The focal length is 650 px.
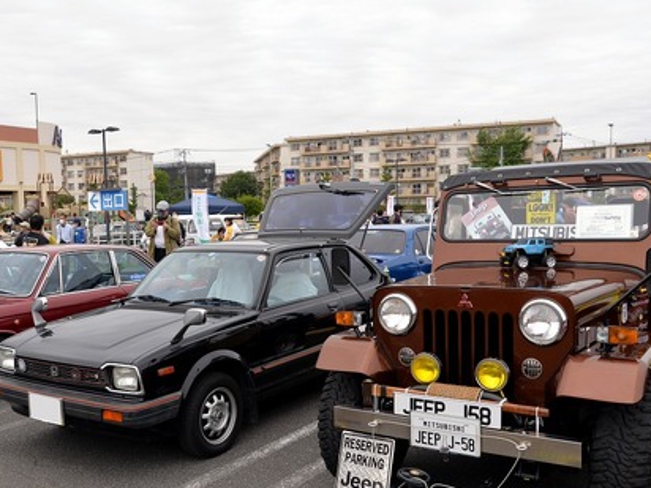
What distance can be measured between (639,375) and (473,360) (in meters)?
0.76

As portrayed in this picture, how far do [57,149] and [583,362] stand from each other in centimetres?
5658

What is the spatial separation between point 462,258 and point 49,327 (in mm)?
3273

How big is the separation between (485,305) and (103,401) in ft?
8.31

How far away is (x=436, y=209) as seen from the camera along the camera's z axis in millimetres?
5152

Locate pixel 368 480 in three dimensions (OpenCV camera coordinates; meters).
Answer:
(0.23, 1.28, 3.45)

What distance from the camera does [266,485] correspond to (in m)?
4.13

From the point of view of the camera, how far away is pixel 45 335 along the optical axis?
16.0 ft

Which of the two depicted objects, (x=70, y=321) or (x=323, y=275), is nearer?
(x=70, y=321)

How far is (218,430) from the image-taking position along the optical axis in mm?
4706

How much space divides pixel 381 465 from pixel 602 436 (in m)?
1.11

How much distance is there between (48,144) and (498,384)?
5643 centimetres

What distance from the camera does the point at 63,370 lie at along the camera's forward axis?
4406mm

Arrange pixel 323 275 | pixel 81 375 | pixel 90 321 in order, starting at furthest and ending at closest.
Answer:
1. pixel 323 275
2. pixel 90 321
3. pixel 81 375

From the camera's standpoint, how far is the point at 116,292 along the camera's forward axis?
23.8 ft

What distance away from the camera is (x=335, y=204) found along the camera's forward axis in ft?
30.4

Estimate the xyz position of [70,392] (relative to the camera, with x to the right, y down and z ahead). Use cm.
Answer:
(-177, 103, 436)

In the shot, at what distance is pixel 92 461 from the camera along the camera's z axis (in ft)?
14.9

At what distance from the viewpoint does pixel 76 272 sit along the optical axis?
23.1 feet

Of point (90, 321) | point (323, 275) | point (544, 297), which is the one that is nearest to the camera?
point (544, 297)

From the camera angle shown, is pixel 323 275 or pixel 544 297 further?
pixel 323 275

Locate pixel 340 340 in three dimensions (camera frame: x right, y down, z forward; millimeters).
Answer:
(87, 576, 3838)

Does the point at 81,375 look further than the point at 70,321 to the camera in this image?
No
